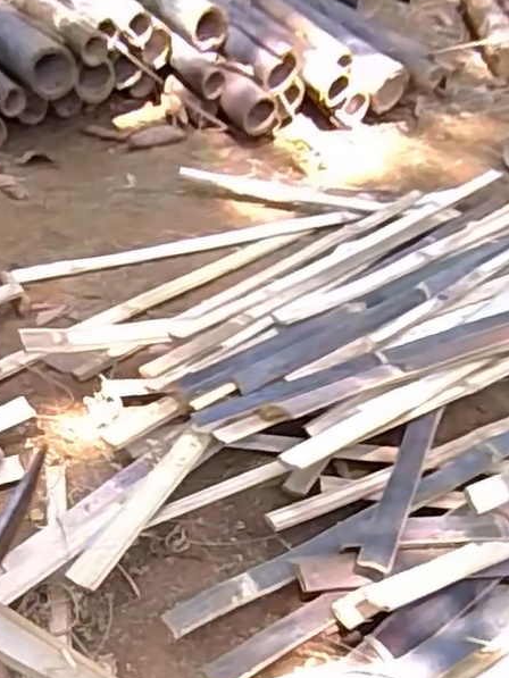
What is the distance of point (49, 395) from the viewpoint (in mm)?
993

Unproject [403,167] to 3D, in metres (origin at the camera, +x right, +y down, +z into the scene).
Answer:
(0.287, -0.324, 1.689)

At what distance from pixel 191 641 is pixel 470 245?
2.878 feet

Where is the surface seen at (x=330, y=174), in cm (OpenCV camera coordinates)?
(13.6, -30.4, 161.5)

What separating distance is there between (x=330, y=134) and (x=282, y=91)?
150 mm

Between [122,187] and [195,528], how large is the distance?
793mm

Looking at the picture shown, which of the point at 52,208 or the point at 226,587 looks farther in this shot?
the point at 52,208

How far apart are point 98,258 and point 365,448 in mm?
559

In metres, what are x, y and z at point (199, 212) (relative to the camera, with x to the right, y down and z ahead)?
(-0.103, -0.210, 1.397)

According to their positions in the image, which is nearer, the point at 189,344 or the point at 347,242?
the point at 189,344

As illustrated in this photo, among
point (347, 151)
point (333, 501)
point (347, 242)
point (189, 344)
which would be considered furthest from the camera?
point (347, 151)

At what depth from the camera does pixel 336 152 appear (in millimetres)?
1693

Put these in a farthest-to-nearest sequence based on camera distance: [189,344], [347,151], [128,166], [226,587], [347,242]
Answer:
[347,151]
[128,166]
[347,242]
[189,344]
[226,587]

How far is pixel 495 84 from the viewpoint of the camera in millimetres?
2051

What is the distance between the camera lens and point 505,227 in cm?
144.8

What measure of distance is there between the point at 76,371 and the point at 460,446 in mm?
507

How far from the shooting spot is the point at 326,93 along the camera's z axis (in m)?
1.684

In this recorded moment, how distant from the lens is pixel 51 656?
49.8cm

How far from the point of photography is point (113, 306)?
1171 millimetres

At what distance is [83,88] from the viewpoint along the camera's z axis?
1.463 meters

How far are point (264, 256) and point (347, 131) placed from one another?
0.533 meters

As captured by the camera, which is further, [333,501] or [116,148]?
[116,148]

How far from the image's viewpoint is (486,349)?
1093mm
